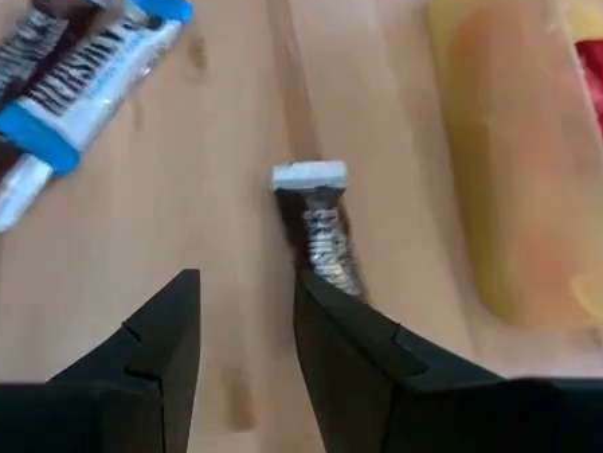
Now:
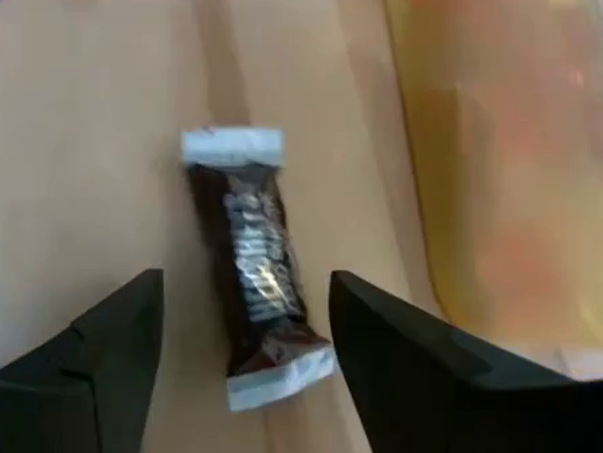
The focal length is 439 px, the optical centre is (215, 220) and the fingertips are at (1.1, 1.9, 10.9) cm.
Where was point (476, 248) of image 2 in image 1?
[505, 247]
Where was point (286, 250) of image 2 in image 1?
[350, 249]
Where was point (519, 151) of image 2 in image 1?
[534, 172]
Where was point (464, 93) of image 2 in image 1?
[493, 129]
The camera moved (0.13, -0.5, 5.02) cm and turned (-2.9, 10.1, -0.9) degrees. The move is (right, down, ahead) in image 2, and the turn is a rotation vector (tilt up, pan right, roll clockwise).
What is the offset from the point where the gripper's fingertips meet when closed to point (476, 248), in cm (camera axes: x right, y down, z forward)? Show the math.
Same point in image 1: (505, 247)
Lens distortion: small
Corrected for the turn = (505, 247) rotated by (2.9, -10.1, 0.9) degrees = (404, 227)
Disparity in x = 404 - 476 = -72 px
Pixels from centre = 404 - 215 = 189 px
Depth = (focal length * move right - pixels from centre * move ahead) / disparity = (439 * 0.13 - 189 * 5.02) / (-72) = (57.07 - 948.78) / (-72) = -891.71 / (-72) = 12.4 cm
Right of the camera = (x - centre x) * depth / focal length = (476 - 215) * 12.4 / 439 = 7.4 cm
Down from the camera = (y - centre y) * depth / focal length = (248 - 220) * 12.4 / 439 = 0.8 cm
Offset = (right, down, depth) - fingertips = (7.4, 0.8, 12.4) - (1.1, 1.9, 10.9) = (6.3, -1.1, 1.5) cm
Is that point where the fingertips would close? no
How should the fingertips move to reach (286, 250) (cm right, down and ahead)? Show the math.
Same point in image 1: (350, 249)
Lens distortion: small
Corrected for the turn = (350, 249) rotated by (2.9, -10.1, 0.9) degrees = (268, 227)
Disparity in y = 227 - 250 = -23 px
Pixels from centre = 227 - 220 = 7 px
Depth = (focal length * move down - pixels from centre * move ahead) / disparity = (439 * (-0.5) - 7 * 5.02) / (-23) = (-219.5 - 35.14) / (-23) = -254.64 / (-23) = 11.1 cm
Right of the camera = (x - centre x) * depth / focal length = (286 - 215) * 11.1 / 439 = 1.8 cm
Down from the camera = (y - centre y) * depth / focal length = (250 - 220) * 11.1 / 439 = 0.8 cm
Offset = (right, down, depth) - fingertips = (1.8, 0.8, 11.1) - (1.1, 1.9, 10.9) = (0.7, -1.1, 0.2) cm
Is that point where the fingertips would close? maybe
